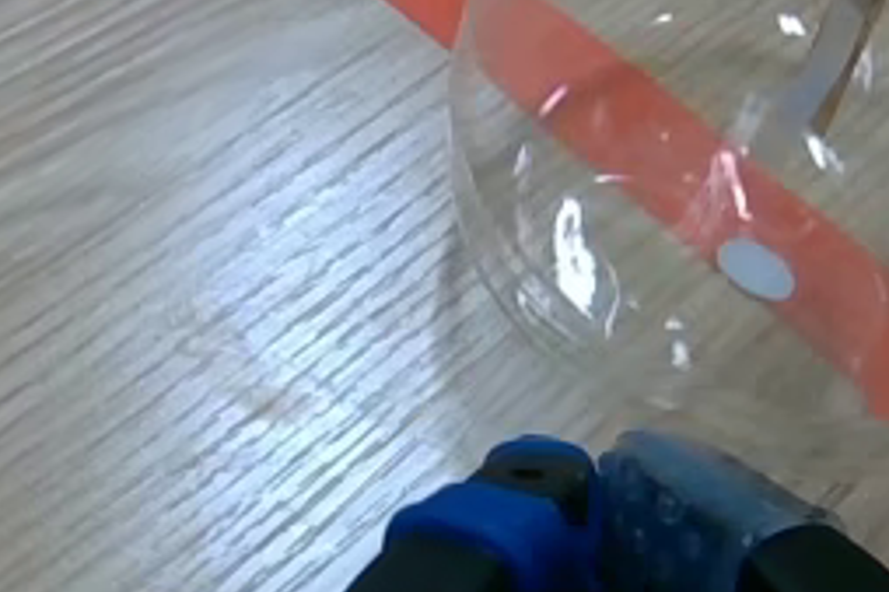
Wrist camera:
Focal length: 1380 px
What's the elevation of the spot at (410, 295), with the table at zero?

0.0 cm.

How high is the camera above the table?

16.0 cm.

